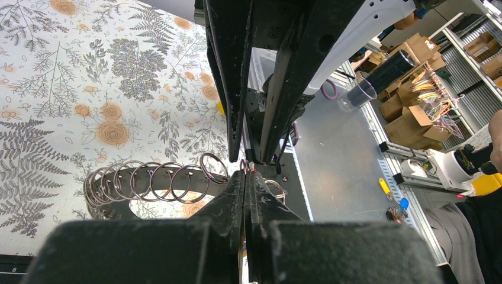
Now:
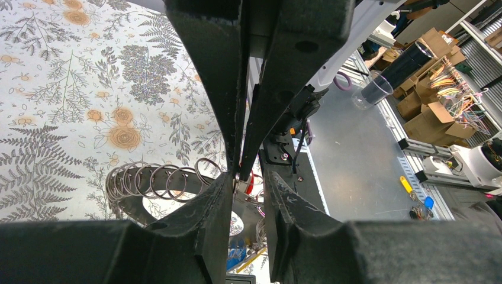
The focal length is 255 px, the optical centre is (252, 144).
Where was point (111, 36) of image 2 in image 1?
[100, 28]
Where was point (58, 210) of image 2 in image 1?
[45, 207]
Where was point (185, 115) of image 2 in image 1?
[174, 113]
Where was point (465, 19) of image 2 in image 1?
[447, 27]
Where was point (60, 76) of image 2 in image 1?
[46, 68]
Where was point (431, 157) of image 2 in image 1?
[409, 160]
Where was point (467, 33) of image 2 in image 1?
[448, 40]
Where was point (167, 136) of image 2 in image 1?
[156, 133]
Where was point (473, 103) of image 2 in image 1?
[450, 108]
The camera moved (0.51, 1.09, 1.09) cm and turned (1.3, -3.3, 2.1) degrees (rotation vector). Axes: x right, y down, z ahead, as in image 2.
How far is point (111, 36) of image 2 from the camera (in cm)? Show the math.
In image 1: (100, 28)
Lens distortion: small
Without the rotation = (100, 28) rotated by (-1.3, 3.3, -2.1) degrees = (117, 44)
Shift in y = 44 - 36 = 8 px, too small to triangulate
Depth by eye: about 48.9 cm
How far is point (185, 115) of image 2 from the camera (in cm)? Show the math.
In image 1: (174, 113)
Lens distortion: small
Without the rotation = (174, 113) rotated by (-1.3, 3.3, -2.1) degrees = (189, 122)
Shift in y = 122 - 115 = 7 px, too small to triangulate
Depth by eye: about 46.4 cm
